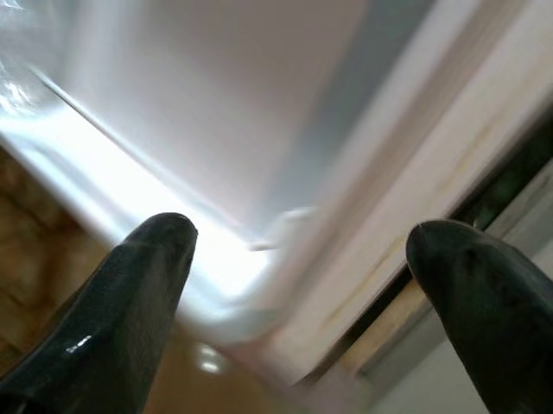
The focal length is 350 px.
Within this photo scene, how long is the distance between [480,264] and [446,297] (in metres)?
0.02

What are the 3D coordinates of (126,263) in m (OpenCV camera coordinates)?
(-0.029, 0.012, 0.069)

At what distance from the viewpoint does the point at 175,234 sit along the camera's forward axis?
8.9 centimetres

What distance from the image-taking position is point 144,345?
2.70 inches

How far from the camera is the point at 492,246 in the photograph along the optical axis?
7.4 centimetres

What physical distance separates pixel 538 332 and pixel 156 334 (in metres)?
0.07

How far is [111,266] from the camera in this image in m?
0.07

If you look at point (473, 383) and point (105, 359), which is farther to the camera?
point (473, 383)

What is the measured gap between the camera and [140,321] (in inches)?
2.57

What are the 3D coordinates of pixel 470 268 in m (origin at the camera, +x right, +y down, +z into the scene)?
(0.043, 0.014, 0.077)

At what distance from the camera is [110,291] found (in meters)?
0.06

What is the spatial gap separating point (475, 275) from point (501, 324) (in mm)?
11

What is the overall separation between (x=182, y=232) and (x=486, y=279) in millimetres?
72

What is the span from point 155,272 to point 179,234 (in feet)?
0.06

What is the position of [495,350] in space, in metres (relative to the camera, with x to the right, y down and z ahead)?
(0.045, 0.030, 0.071)

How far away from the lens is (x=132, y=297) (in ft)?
0.20

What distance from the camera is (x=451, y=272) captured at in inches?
3.28

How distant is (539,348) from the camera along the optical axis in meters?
0.06

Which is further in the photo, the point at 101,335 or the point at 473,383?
the point at 473,383
